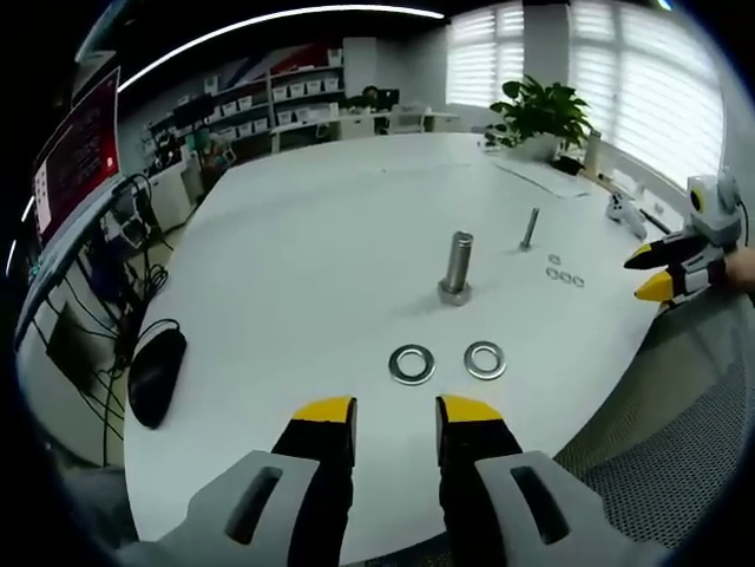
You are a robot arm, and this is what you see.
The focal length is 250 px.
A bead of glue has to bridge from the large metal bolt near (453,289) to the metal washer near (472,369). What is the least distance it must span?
0.042 metres

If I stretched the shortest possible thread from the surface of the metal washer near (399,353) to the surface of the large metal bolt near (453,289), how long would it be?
0.053 metres

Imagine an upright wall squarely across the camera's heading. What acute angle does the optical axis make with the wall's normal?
42 degrees

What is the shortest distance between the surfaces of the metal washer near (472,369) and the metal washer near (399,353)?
0.024 metres

